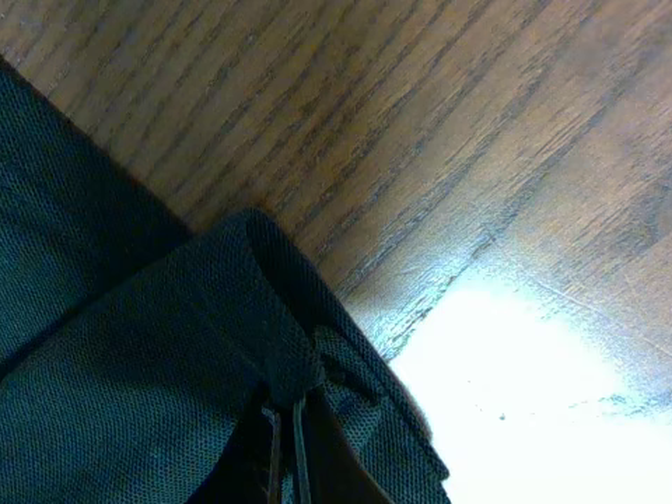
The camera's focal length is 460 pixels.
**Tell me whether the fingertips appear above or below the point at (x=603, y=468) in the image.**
Above.

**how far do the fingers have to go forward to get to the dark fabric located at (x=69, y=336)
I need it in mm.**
17

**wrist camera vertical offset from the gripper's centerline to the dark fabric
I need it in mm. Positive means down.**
-8

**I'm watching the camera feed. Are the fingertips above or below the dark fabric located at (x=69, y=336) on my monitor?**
Below.

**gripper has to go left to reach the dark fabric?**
Yes.

